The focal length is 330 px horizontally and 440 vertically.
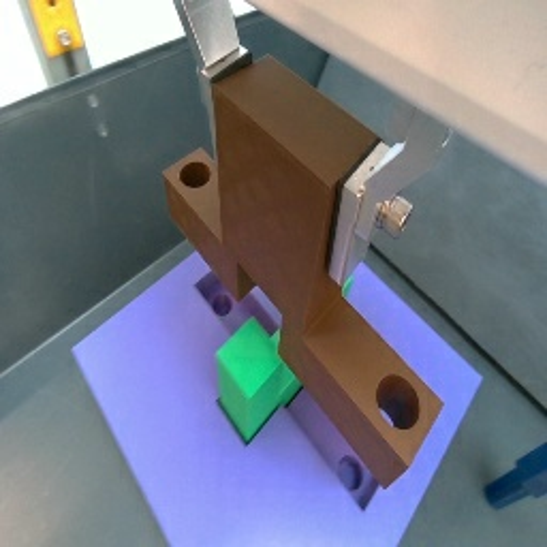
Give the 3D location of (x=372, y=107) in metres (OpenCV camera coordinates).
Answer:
(0.128, -0.150, 0.402)

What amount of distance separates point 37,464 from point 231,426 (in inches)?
6.40

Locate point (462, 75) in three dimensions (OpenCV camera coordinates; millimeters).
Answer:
(37, -28, 63)

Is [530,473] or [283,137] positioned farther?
[530,473]

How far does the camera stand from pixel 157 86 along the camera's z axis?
309 millimetres

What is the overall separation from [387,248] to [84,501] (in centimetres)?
34.5

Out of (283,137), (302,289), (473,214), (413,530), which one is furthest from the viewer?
(473,214)

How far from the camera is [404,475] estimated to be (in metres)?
0.227

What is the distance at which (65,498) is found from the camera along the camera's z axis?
251 millimetres

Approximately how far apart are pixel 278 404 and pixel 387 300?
0.124m

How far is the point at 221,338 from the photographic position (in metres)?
0.268

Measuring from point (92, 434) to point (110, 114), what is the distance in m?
0.207

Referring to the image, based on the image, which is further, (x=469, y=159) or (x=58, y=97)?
(x=469, y=159)

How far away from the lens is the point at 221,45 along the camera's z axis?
0.436 ft

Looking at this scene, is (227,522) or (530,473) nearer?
(227,522)

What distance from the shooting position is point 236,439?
0.230 meters

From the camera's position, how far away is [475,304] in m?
0.340

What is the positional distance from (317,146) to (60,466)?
0.909ft

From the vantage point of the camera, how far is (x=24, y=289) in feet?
0.935

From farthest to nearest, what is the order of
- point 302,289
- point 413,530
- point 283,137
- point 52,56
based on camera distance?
1. point 52,56
2. point 413,530
3. point 302,289
4. point 283,137

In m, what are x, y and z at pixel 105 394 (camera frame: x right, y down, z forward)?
(-0.116, 0.065, 0.238)

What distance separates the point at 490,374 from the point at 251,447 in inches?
10.11

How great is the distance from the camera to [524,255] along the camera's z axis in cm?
31.9
